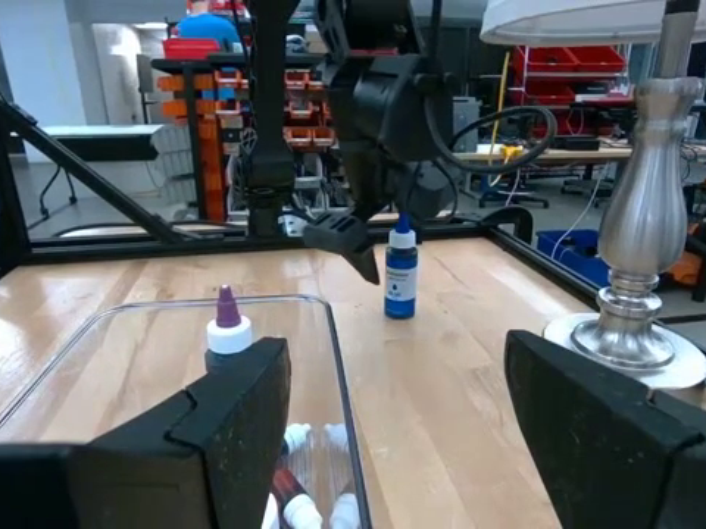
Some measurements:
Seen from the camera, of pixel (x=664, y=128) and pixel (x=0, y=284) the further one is pixel (x=0, y=284).
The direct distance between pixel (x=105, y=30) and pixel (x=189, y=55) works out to 2.47 m.
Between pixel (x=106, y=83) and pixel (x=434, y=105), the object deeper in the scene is pixel (x=106, y=83).
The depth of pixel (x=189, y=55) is 2.30 m.
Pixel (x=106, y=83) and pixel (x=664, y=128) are 4.82 m apart.
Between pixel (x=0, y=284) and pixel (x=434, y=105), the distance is 0.58 m.
